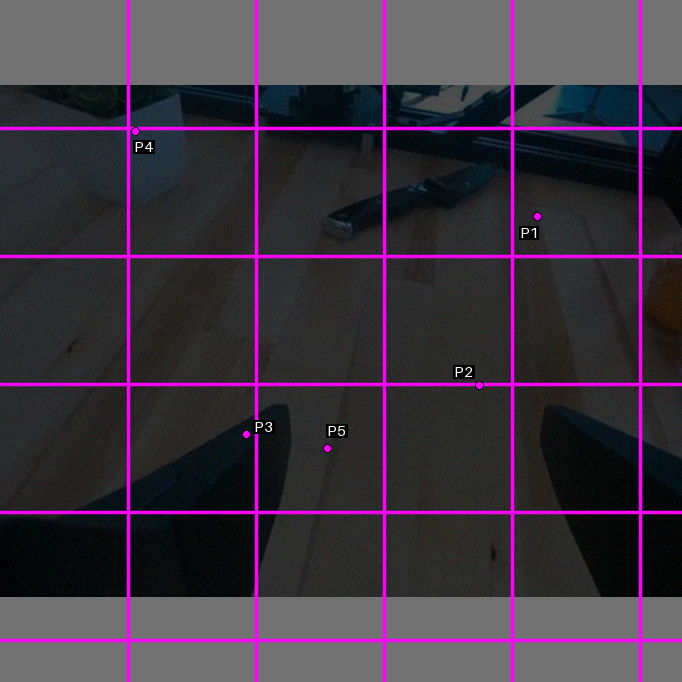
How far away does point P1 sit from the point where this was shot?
0.397 m

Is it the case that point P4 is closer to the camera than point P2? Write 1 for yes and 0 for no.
0

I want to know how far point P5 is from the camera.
0.221 m

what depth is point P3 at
0.088 m

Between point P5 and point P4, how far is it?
0.243 m

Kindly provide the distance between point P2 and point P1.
0.220 m

